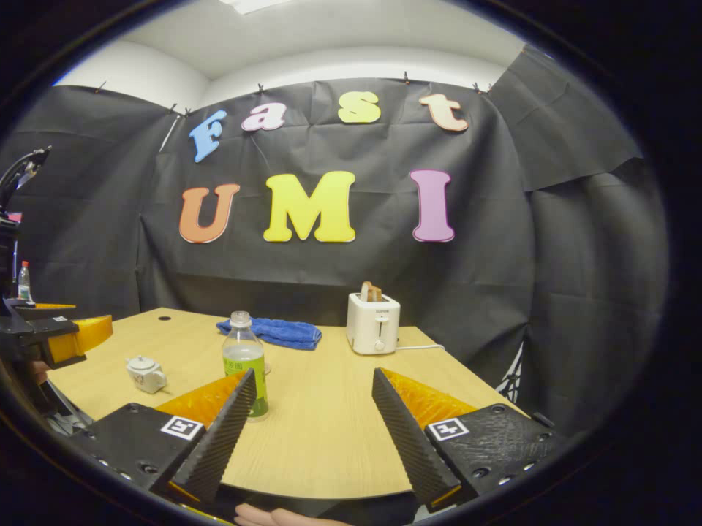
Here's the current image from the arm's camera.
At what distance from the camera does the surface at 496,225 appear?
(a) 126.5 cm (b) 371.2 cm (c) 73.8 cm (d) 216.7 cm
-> c
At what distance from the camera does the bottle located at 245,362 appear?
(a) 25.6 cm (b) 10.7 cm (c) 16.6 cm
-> a
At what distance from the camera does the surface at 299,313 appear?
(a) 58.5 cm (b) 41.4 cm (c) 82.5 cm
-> c
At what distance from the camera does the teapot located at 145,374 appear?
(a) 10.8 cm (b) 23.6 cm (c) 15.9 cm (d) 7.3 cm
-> b
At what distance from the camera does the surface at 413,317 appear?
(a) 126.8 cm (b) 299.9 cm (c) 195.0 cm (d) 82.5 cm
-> d
